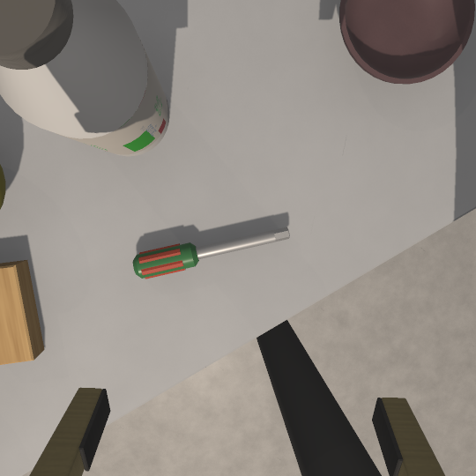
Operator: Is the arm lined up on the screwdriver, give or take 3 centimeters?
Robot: No
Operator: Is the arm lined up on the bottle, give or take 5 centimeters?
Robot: No
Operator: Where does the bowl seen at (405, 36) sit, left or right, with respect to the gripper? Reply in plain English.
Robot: I'd say right.
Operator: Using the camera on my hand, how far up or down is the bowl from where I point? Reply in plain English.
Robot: Around 8.7 centimeters up, I think.
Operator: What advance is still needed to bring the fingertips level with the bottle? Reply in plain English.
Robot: Close to 5.3 centimeters.
